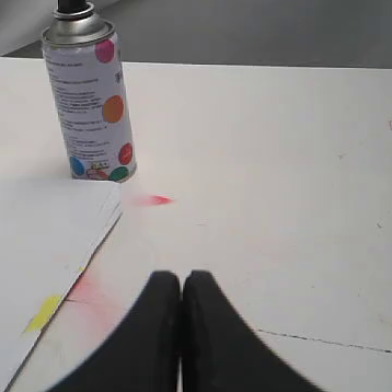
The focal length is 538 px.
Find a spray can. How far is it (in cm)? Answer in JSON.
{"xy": [89, 100], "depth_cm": 42.9}
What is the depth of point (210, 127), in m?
0.555
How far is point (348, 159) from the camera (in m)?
0.485
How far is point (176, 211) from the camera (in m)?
0.440
